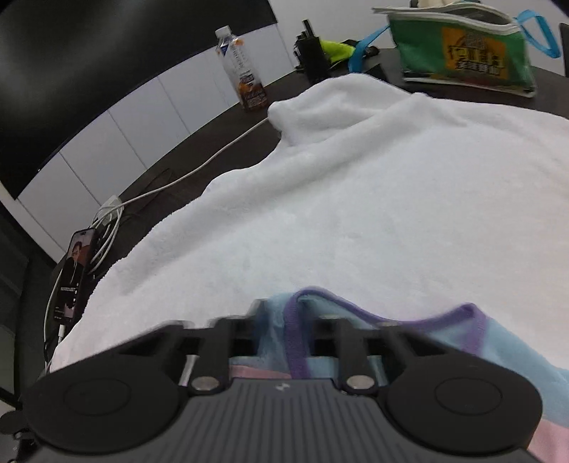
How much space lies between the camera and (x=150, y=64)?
4.165ft

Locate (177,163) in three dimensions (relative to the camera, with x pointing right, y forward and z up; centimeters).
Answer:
(-23.1, 53.2, 17.1)

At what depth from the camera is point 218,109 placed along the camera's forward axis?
70.88 inches

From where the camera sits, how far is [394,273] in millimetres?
191

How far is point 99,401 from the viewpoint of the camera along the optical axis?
4.1 centimetres

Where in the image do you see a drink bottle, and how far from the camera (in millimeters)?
(242, 68), 513 millimeters

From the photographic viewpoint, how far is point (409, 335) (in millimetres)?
79

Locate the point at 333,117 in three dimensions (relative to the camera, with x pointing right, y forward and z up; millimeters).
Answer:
(69, 339, 174)

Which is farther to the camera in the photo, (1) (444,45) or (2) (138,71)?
(2) (138,71)

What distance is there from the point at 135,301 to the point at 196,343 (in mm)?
225

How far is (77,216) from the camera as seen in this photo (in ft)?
4.373

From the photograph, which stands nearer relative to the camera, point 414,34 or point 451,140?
point 451,140

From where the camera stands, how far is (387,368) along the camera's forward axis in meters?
0.069

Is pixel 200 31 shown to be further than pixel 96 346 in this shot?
Yes

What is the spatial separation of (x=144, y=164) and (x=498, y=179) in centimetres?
183.9

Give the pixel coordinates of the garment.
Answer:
(445, 338)

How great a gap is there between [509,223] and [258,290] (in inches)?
9.46

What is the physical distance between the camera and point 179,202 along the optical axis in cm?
39.3

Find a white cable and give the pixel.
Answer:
[111, 210]

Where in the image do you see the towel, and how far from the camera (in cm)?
(356,196), 26.8 cm

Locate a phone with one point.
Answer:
[75, 274]

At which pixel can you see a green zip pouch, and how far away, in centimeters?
(462, 57), 30.6 centimeters

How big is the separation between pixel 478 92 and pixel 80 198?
192.3 centimetres
